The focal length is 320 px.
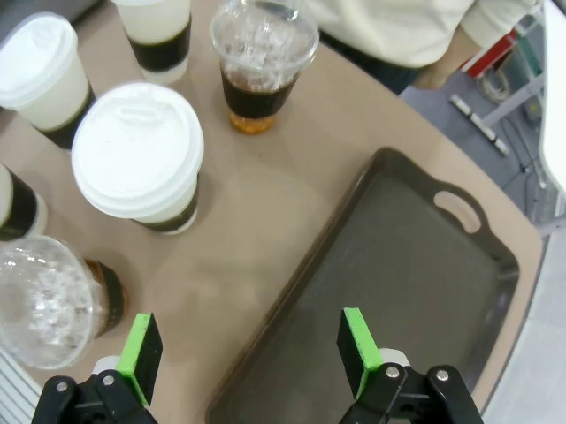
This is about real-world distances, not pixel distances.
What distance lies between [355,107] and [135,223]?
313 millimetres

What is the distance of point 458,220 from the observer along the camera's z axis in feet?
1.29

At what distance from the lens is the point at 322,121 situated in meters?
0.39

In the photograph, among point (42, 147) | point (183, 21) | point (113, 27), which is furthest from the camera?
point (113, 27)

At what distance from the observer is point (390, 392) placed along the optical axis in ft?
0.26

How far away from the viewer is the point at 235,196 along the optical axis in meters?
0.35

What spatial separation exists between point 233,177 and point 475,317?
0.37 m

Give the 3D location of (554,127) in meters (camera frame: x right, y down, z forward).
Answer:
(0.638, -0.218, 0.537)

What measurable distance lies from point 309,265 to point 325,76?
0.26 metres

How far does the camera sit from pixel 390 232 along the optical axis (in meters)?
0.38

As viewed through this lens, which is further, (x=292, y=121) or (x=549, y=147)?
(x=549, y=147)

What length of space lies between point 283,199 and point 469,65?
6.993ft

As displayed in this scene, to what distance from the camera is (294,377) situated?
322mm

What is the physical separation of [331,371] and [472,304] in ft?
0.73

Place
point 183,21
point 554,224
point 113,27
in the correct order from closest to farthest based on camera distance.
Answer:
point 183,21, point 113,27, point 554,224

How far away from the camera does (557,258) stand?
1256 millimetres

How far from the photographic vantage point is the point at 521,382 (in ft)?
3.53

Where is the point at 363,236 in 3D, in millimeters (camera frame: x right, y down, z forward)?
(93, 19, 369)

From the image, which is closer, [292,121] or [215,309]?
[215,309]

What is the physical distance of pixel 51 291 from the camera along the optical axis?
0.517 feet

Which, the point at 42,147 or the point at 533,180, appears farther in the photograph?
the point at 533,180

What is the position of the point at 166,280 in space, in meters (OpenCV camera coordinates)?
(-0.124, 0.064, 0.321)

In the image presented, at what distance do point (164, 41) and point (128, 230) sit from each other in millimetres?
207
